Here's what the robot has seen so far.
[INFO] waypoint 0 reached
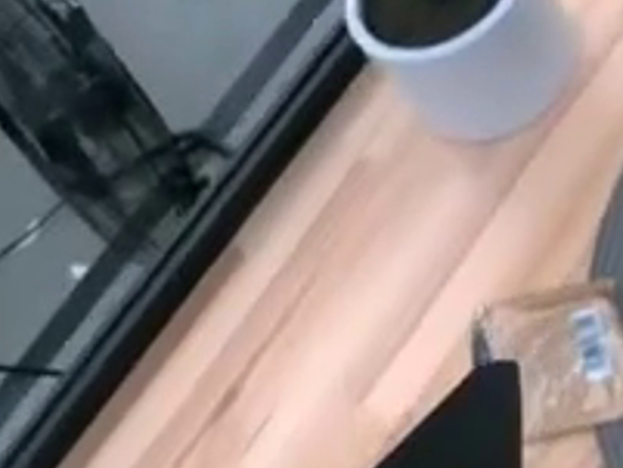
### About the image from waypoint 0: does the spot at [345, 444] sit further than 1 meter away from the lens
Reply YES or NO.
NO

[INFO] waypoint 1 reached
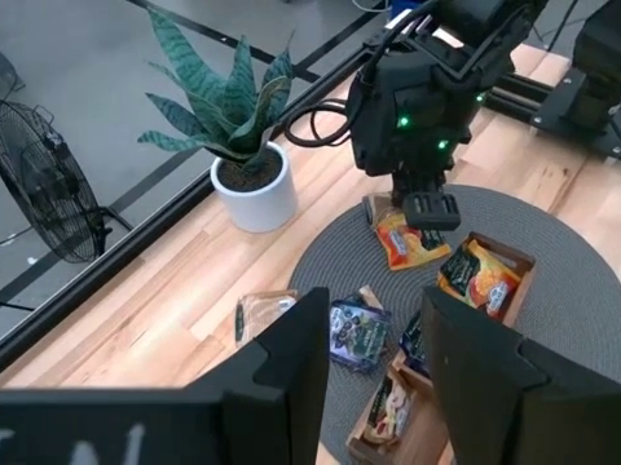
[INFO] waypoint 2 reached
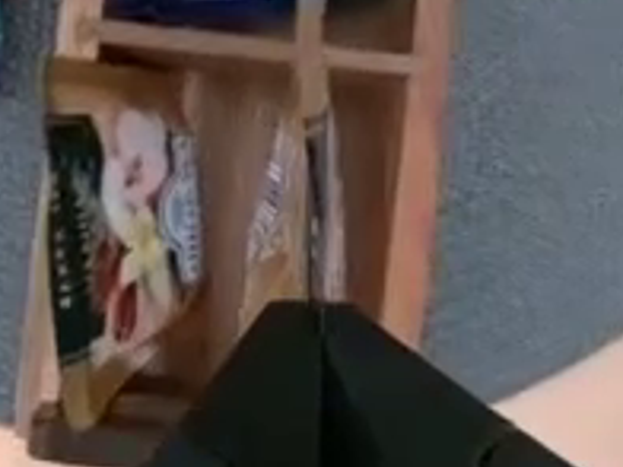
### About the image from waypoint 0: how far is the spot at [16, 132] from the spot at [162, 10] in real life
Straight line: 0.59 meters.

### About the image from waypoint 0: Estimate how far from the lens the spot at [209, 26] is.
2.05 meters, roughly.

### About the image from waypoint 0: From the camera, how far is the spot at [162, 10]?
2.15 meters or so.

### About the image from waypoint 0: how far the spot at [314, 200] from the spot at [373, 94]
Roughly 0.07 meters.

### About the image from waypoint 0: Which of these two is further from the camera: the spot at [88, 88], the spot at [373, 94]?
The spot at [88, 88] is further.

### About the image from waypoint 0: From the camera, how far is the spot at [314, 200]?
Roughly 0.54 meters.

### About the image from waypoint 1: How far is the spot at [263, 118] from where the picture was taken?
I'd estimate 0.41 meters.

